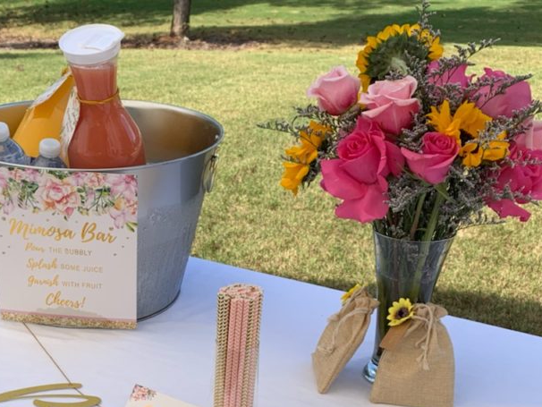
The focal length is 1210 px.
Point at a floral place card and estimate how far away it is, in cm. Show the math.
Pixel: (64, 245)
Edge pixels: (19, 168), (114, 328)
Size in pixels = √((114 - 19)² + (328 - 168)²) = 186 px
True size ≈ 25.8 cm
Distance from the camera = focal length × true size / size in pixels = 1210 × 25.8 / 186 = 167.8 cm
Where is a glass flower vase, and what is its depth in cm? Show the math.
Pixel: (402, 279)
Edge pixels: (363, 377), (420, 241)
Size in pixels = √((420 - 363)² + (377 - 241)²) = 147 px
True size ≈ 18.6 cm
Distance from the camera = focal length × true size / size in pixels = 1210 × 18.6 / 147 = 153.1 cm
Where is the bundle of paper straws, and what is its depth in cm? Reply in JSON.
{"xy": [236, 370], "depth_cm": 138.3}
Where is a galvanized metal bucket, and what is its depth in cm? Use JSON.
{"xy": [156, 190], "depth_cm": 163.1}
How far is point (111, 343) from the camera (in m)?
1.74
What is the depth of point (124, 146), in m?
1.69
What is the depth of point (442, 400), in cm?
155.6
